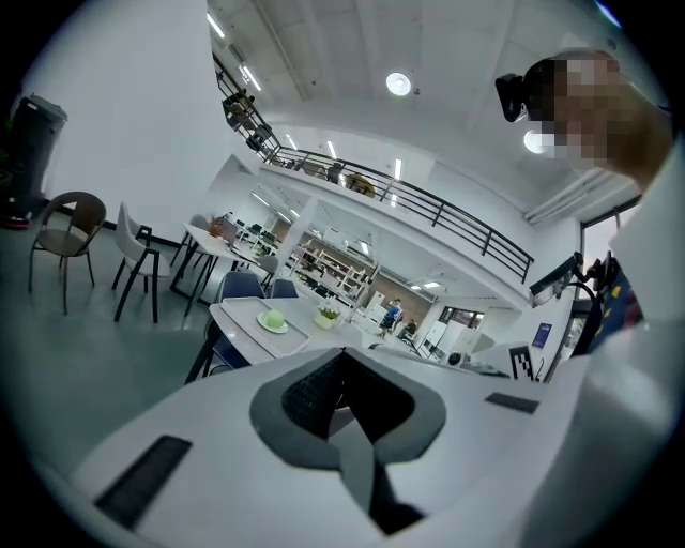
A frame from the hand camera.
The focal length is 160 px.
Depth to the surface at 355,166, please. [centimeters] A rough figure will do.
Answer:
About 379 centimeters from the camera.
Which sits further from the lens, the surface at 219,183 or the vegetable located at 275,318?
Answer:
The surface at 219,183, I'd say.
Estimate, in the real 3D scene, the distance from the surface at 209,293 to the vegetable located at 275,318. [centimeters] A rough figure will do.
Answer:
My estimate is 208 centimeters.
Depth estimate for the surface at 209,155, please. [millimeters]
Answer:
Close to 1922 millimeters.
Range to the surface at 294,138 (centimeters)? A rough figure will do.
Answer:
Close to 608 centimeters.
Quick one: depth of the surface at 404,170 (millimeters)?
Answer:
It's about 5144 millimeters away.
